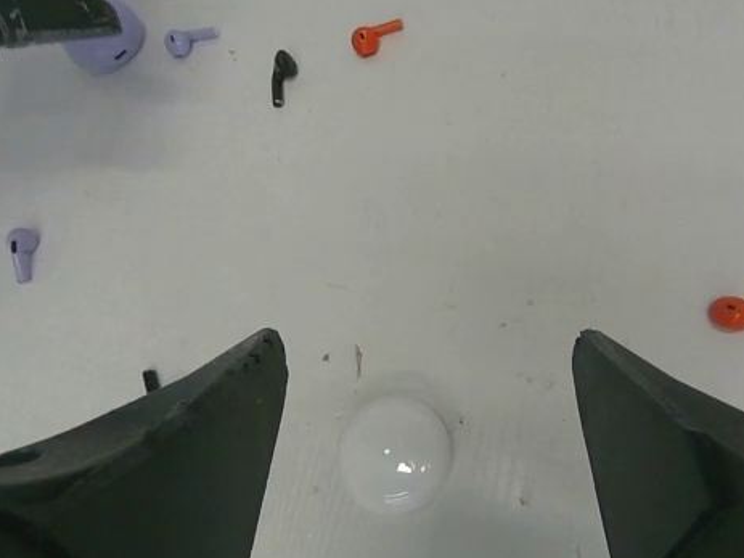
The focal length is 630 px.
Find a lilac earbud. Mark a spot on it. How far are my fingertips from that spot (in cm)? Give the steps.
Where the fingertips would meet: at (430, 345), depth: about 14.9 cm
Lilac earbud: at (21, 242), depth: about 34.7 cm
Ahead = object depth - fingertip depth = 34.7 - 14.9 = 19.8 cm
Right of the fingertips: about -23.1 cm
Down from the fingertips: about -3.4 cm
Distance = sqrt(ahead^2 + right^2 + down^2) = sqrt(19.8^2 + (-23.1)^2 + (-3.4)^2) = 30.6 cm
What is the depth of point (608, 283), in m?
0.292
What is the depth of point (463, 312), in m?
0.299
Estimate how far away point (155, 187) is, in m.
0.357
